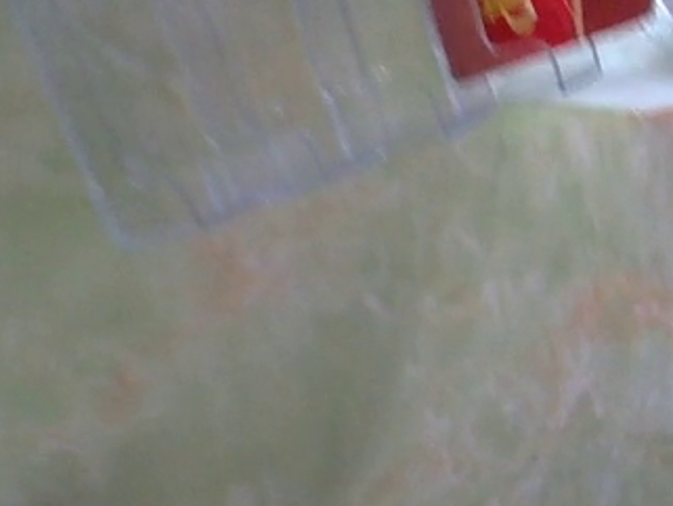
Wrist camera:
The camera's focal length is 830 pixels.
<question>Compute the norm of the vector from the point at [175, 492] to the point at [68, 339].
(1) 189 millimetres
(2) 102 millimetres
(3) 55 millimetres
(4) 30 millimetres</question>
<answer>(3) 55 millimetres</answer>
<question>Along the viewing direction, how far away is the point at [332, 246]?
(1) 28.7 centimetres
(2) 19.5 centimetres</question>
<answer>(1) 28.7 centimetres</answer>
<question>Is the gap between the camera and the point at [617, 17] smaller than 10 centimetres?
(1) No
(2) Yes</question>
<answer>(1) No</answer>
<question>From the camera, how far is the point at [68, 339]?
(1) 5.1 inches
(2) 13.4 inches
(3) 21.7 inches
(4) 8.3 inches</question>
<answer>(4) 8.3 inches</answer>
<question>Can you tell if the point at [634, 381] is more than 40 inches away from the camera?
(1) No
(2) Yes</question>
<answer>(1) No</answer>
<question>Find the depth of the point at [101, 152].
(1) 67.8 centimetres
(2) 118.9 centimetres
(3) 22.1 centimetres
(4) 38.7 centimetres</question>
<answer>(3) 22.1 centimetres</answer>
